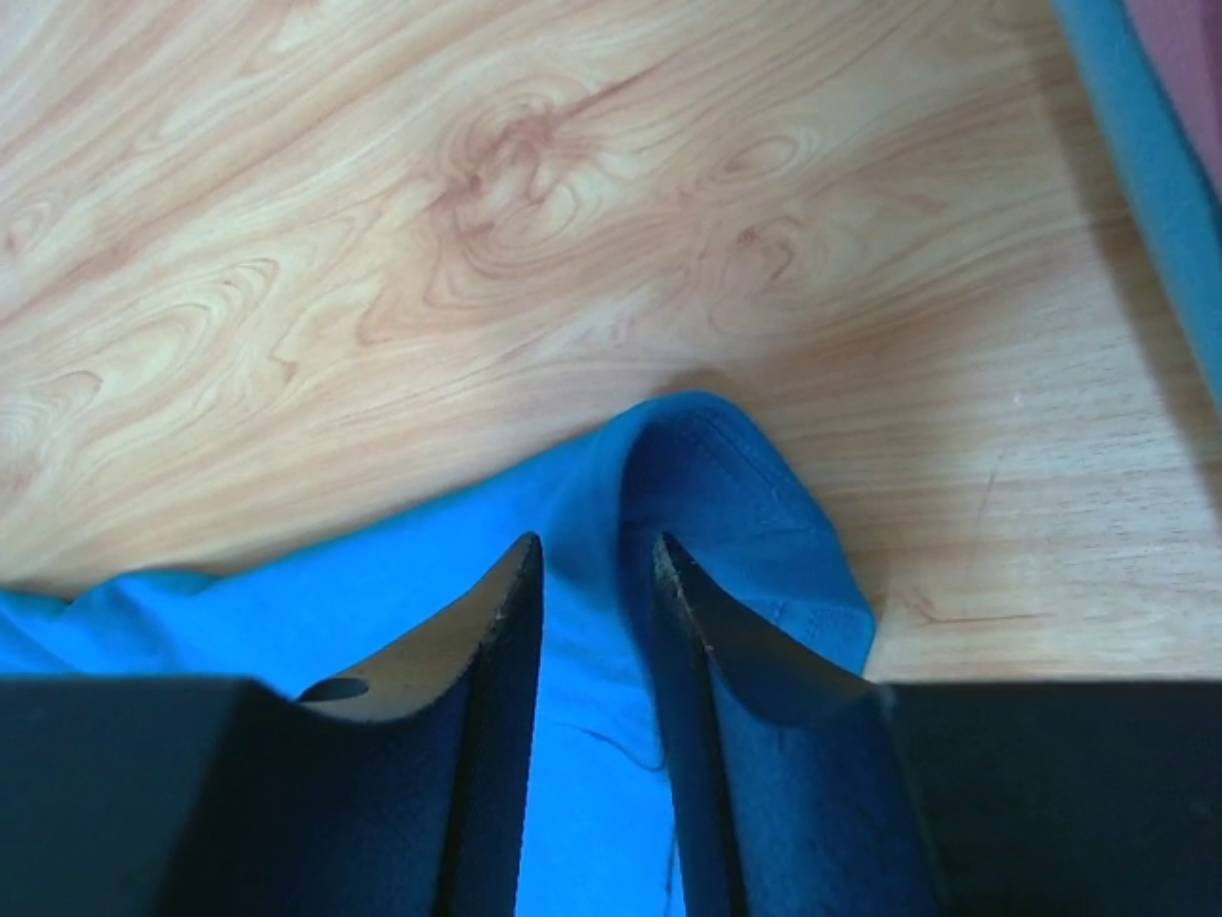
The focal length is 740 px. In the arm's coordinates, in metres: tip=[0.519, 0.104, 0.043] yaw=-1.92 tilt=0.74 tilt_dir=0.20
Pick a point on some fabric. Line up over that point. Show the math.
Fabric: at (1173, 199)
Going straight down, the gripper lands at: (607, 548)
Error right in the picture ≈ 0.083 m
Error up in the picture ≈ 0.064 m
Picture right, in the arm's axes = (cos(yaw), sin(yaw)) = (cos(-1.92), sin(-1.92)) = (-0.342, -0.940)
Picture up, in the arm's axes = (-sin(yaw), cos(yaw)) = (0.940, -0.342)
Move = error right · picture right + error up · picture up = 0.083 · (-0.342, -0.940) + 0.064 · (0.940, -0.342) = (0.032, -0.100) m
Goal = tip + move = (0.519, 0.104) + (0.032, -0.100) = (0.551, 0.004) m
Distance to move = √(0.032² + (-0.100)²) = 0.105 m
Lined up to begin with (within 0.02 m)? 0.105 ≥ 0.02, so no
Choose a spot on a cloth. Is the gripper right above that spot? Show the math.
Cloth: at (680, 467)
Going straight down, the gripper lands at: (607, 548)
Error right in the picture ≈ 0.011 m
Error up in the picture ≈ 0.016 m
Picture right, in the arm's axes = (cos(yaw), sin(yaw)) = (cos(-1.92), sin(-1.92)) = (-0.342, -0.940)
Picture up, in the arm's axes = (-sin(yaw), cos(yaw)) = (0.940, -0.342)
Move = error right · picture right + error up · picture up = 0.011 · (-0.342, -0.940) + 0.016 · (0.940, -0.342) = (0.011, -0.016) m
Goal = tip + move = (0.519, 0.104) + (0.011, -0.016) = (0.530, 0.088) m
Distance to move = √(0.011² + (-0.016)²) = 0.019 m
Lined up (within 0.02 m)? 0.019 < 0.02, so yes
